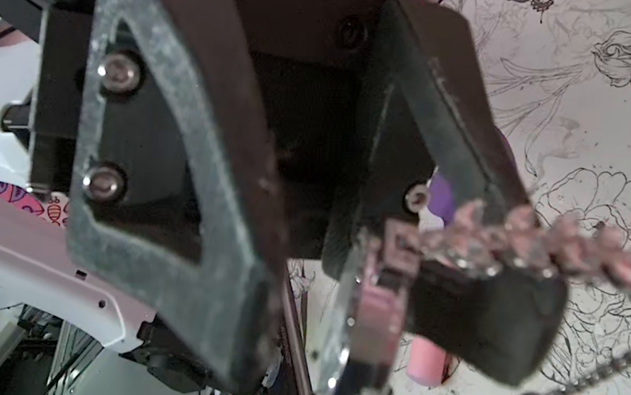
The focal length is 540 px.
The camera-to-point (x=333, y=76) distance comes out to 135 mm.
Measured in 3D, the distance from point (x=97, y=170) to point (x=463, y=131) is 70 mm.
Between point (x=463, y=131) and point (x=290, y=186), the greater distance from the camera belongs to point (x=290, y=186).
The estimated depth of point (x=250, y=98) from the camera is 84 mm.
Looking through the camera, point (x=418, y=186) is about 132 mm away.
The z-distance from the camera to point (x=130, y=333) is 455 mm.
